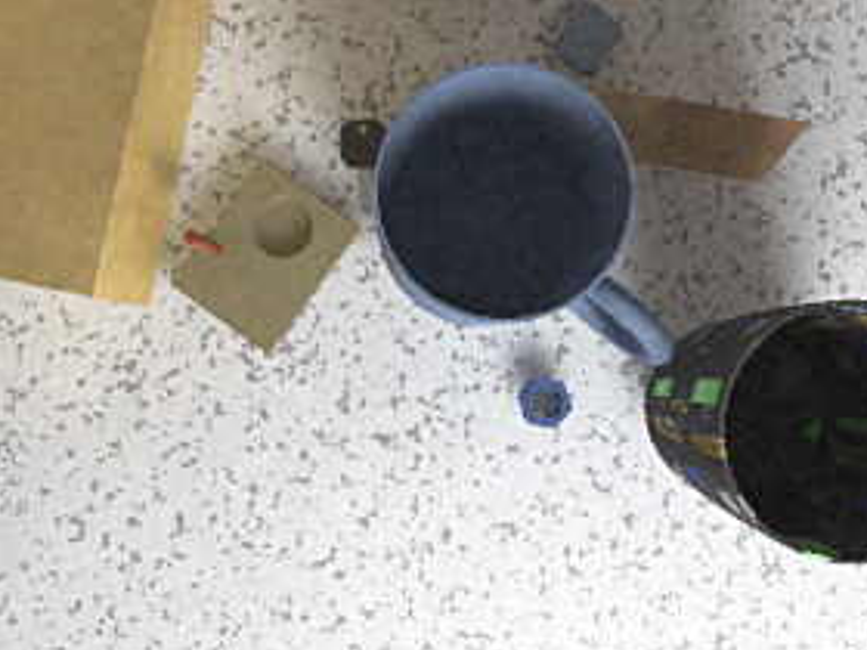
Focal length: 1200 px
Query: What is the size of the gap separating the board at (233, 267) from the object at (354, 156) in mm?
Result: About 5mm.
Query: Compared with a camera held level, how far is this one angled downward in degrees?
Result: About 88 deg.
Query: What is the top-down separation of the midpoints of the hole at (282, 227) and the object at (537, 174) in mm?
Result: About 81mm.
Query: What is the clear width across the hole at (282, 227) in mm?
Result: About 25mm.
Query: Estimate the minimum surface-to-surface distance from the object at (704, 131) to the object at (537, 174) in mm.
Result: About 5mm.
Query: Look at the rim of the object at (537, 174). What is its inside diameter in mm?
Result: About 82mm.
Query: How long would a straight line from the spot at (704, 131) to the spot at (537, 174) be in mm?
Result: About 68mm.
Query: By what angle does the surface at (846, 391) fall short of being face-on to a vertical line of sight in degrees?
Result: About 87 deg.
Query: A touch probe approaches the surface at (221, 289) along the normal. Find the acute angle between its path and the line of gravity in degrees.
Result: About 0 deg.
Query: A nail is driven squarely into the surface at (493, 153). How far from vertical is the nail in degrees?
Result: About 0 deg.
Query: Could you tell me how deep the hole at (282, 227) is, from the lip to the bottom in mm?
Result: About 5mm.
